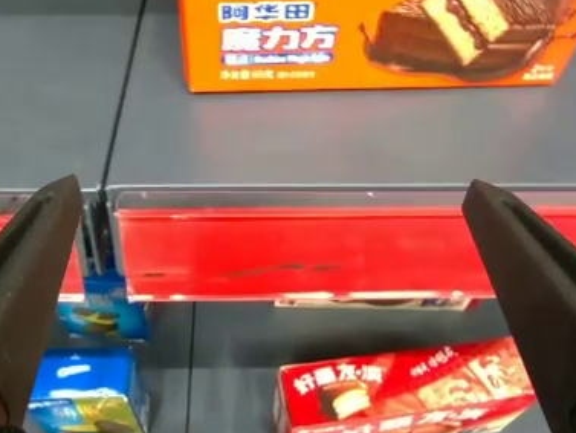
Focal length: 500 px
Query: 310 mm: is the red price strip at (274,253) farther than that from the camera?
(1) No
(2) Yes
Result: 1
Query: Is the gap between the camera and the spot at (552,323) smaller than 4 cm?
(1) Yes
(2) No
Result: 2
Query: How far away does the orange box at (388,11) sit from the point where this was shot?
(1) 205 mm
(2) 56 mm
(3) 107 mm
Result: 1
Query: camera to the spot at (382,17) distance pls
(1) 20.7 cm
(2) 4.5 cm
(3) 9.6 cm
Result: 1
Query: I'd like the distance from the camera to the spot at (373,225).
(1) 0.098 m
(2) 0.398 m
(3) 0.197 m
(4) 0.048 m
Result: 3
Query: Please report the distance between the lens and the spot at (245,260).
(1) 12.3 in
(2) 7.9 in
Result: 2
